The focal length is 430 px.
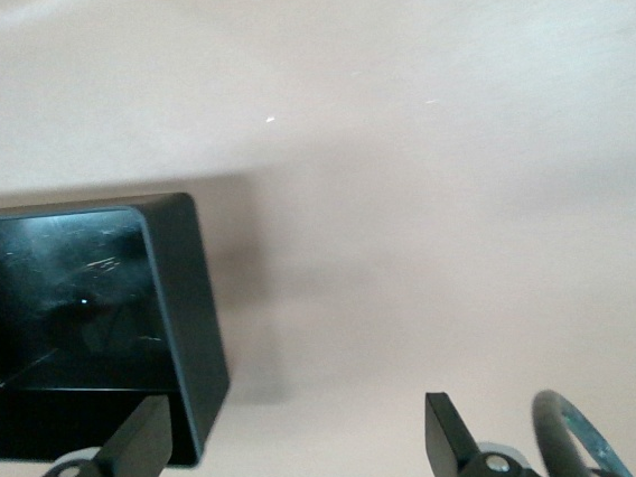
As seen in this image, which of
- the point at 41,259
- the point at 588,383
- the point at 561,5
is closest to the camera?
the point at 561,5

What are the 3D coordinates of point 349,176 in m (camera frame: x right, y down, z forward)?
(0.029, -0.056, 0.394)

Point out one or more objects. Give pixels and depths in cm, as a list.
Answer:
- tray wall (185, 308): 36.4 cm

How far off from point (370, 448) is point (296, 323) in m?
0.167

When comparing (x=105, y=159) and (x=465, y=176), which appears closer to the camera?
(x=465, y=176)

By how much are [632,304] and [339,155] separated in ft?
0.959

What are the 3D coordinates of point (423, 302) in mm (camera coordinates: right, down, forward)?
(102, 62, 413)

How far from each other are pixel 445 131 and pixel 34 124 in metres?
0.399

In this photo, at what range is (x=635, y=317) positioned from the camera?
379 mm

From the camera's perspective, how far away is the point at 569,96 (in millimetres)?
342

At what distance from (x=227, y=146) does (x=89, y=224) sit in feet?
0.519

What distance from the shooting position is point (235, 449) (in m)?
0.506

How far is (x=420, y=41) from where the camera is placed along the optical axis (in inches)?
13.85

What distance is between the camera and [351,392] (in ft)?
1.498

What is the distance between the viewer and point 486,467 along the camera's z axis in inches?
3.96

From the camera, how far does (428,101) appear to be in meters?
0.363

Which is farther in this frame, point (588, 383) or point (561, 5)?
point (588, 383)

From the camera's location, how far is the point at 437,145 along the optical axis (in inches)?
14.61
